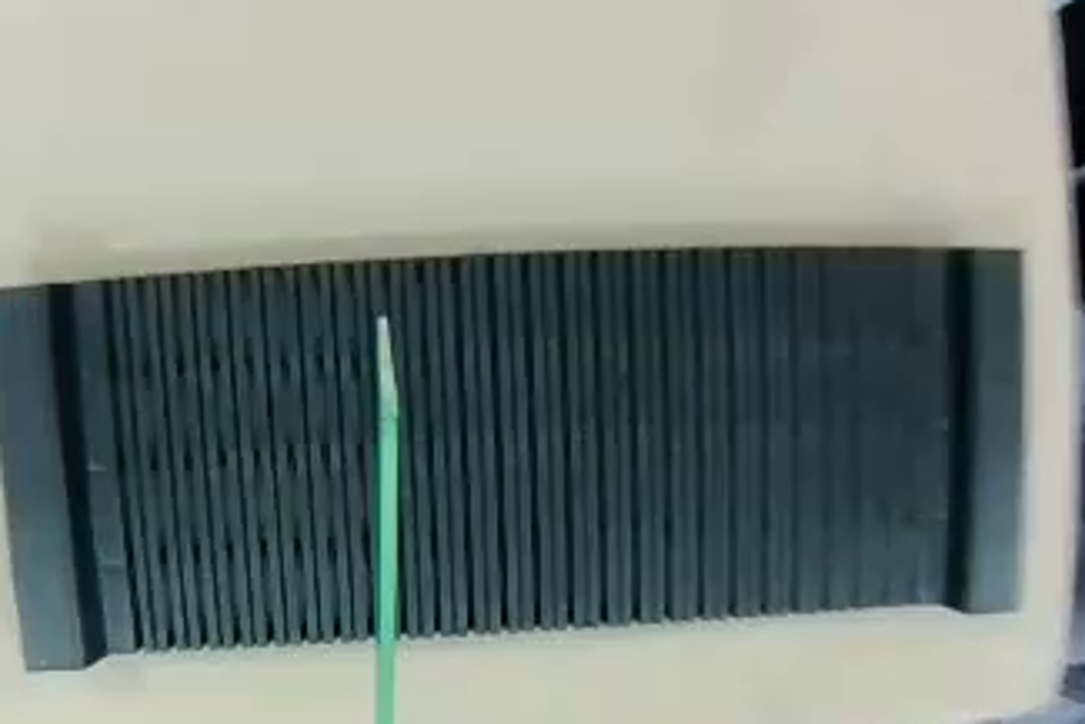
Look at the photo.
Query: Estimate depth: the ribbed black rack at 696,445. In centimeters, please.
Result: Roughly 54.7 cm from the viewpoint.
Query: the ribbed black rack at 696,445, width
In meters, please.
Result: About 0.177 m, judging by the image.
